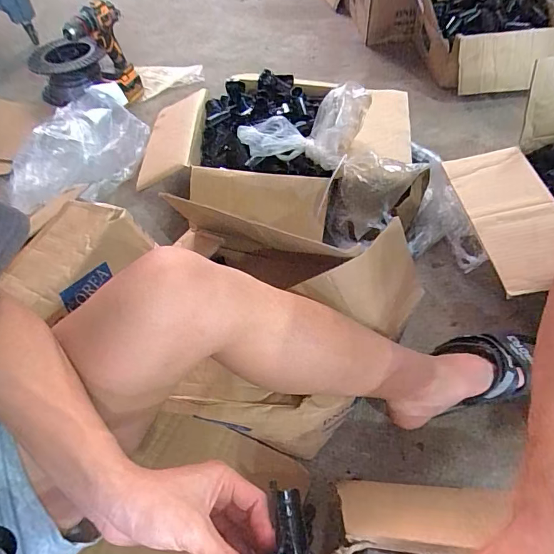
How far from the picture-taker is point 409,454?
58.5cm

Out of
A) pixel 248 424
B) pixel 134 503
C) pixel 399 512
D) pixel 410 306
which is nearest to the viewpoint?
pixel 134 503

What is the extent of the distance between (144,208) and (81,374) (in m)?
0.627

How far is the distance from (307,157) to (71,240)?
0.441 m

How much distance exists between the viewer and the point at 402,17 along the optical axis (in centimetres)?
127.6

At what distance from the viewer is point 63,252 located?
598 mm

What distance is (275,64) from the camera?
139.1 cm

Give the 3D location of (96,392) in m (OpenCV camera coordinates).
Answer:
(-0.169, 0.109, 0.374)

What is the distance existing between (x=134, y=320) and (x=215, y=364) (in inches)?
8.16

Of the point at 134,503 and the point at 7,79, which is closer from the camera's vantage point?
the point at 134,503

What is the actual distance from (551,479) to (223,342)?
0.306 meters

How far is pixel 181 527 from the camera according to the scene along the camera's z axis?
0.295 meters

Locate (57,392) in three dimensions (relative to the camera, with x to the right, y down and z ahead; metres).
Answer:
(-0.193, 0.101, 0.348)

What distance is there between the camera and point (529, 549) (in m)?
0.325

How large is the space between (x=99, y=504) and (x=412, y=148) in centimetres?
76.6

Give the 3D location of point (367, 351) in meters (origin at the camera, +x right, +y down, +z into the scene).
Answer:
(0.107, 0.089, 0.492)

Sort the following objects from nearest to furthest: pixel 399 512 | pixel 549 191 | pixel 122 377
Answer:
pixel 122 377
pixel 399 512
pixel 549 191

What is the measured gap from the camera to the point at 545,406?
14.44 inches

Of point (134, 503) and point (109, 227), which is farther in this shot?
point (109, 227)

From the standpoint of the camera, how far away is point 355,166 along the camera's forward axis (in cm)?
71.5

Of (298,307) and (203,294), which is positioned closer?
(203,294)

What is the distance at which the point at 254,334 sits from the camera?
423mm

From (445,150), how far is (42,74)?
122.3 centimetres
